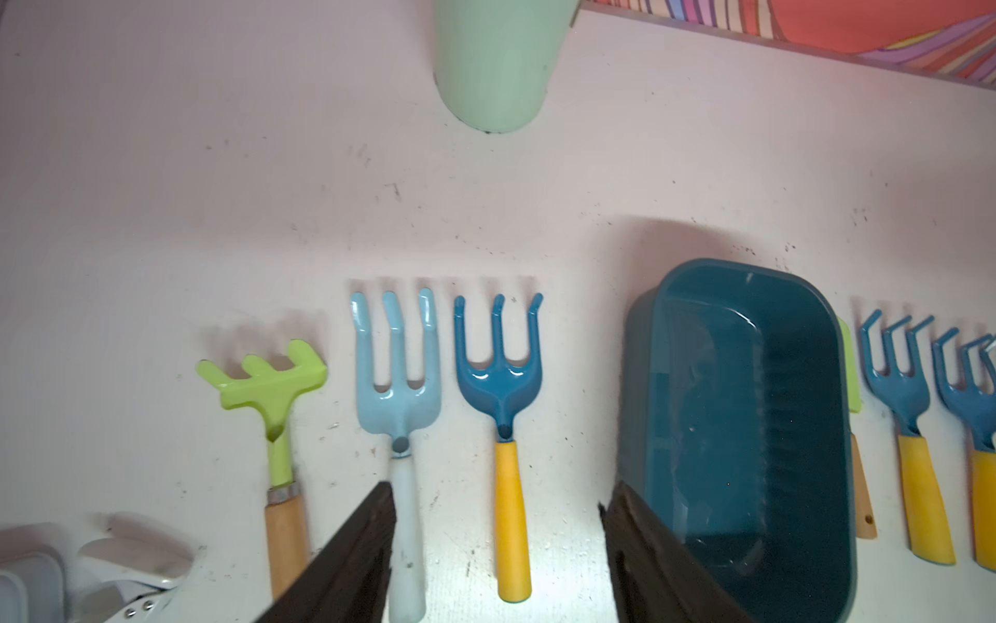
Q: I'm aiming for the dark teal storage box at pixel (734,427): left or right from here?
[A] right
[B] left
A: [A] right
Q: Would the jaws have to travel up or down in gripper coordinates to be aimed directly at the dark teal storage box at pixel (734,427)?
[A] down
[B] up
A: [A] down
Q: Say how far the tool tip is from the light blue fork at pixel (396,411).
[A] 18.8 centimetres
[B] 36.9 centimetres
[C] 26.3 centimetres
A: [A] 18.8 centimetres
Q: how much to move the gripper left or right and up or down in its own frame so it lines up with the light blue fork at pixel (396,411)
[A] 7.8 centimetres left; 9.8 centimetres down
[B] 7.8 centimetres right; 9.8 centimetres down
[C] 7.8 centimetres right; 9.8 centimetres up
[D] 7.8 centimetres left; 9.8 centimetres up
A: [A] 7.8 centimetres left; 9.8 centimetres down
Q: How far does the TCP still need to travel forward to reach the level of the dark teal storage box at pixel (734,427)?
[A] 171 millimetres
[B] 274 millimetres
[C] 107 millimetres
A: [A] 171 millimetres
